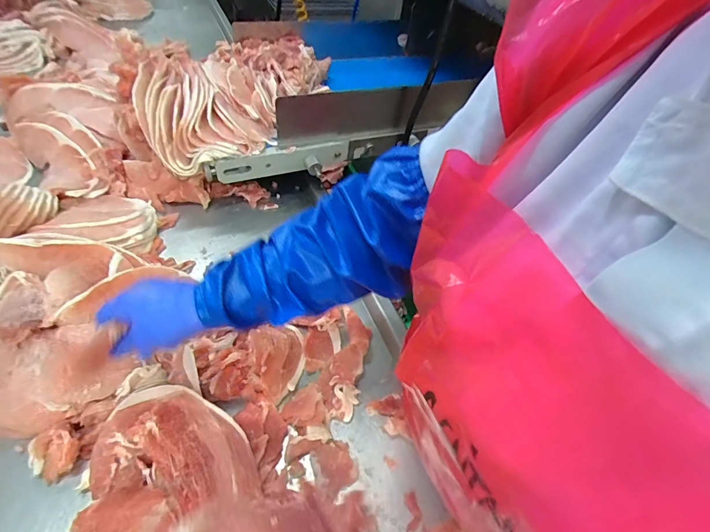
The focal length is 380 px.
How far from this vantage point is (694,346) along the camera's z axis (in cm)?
12.2

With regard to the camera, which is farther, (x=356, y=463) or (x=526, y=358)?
(x=356, y=463)

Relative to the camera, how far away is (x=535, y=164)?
0.21m

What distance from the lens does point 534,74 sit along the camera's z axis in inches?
7.82

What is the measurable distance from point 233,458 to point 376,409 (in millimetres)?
193

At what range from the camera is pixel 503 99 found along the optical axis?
0.713 feet

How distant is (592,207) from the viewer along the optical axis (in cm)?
16.4

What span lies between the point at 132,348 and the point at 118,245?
27.7 centimetres

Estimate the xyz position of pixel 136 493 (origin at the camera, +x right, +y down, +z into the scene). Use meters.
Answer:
(-0.235, 0.245, 0.411)

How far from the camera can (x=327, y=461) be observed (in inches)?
18.63

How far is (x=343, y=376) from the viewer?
0.55 m

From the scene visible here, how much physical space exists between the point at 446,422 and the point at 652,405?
0.401 ft

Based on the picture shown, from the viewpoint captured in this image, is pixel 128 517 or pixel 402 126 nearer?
pixel 128 517

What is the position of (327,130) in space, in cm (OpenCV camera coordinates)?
(-5.8, -28.4, 80.1)

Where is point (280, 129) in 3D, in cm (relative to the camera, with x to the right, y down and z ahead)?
(-14.5, -26.6, 74.3)

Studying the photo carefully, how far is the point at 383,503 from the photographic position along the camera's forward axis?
0.46m

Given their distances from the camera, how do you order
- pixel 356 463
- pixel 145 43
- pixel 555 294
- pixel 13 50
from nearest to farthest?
pixel 555 294 < pixel 356 463 < pixel 13 50 < pixel 145 43

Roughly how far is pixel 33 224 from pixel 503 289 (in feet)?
2.42

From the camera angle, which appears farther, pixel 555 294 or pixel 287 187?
pixel 287 187

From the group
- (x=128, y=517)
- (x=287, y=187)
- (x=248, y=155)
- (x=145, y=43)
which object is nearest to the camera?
(x=128, y=517)

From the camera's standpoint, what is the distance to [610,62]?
176 mm

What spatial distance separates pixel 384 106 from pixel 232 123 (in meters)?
0.32

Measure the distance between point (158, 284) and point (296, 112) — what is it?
1.461 ft
